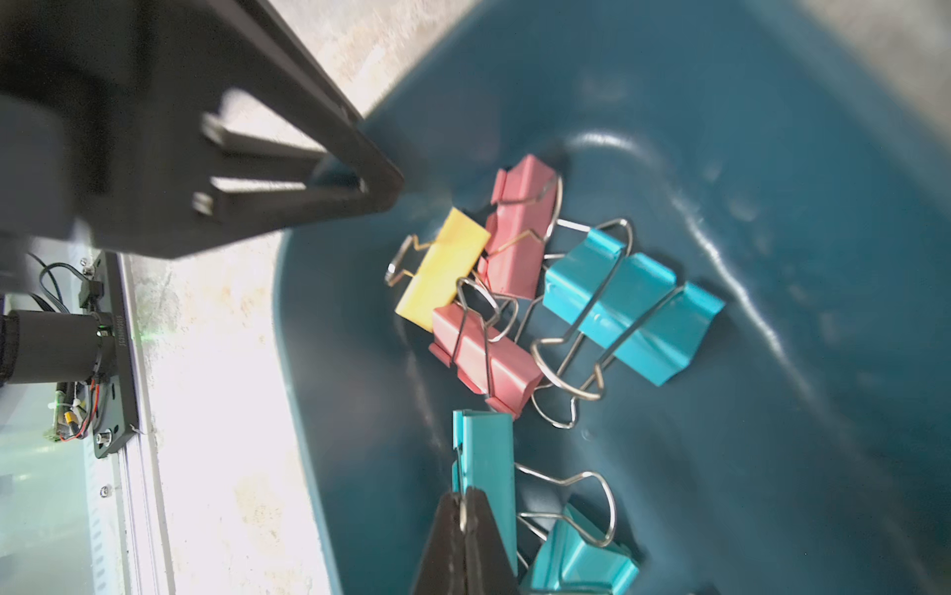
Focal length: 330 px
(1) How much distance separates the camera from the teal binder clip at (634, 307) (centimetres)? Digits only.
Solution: 11.0
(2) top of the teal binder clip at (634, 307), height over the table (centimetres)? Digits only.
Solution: 3.0
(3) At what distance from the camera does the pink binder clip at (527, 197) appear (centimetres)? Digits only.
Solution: 13.3
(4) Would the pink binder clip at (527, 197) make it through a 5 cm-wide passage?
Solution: yes
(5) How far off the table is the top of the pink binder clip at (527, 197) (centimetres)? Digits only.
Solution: 2.6
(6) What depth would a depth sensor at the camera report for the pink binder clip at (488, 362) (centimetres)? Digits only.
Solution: 13.8
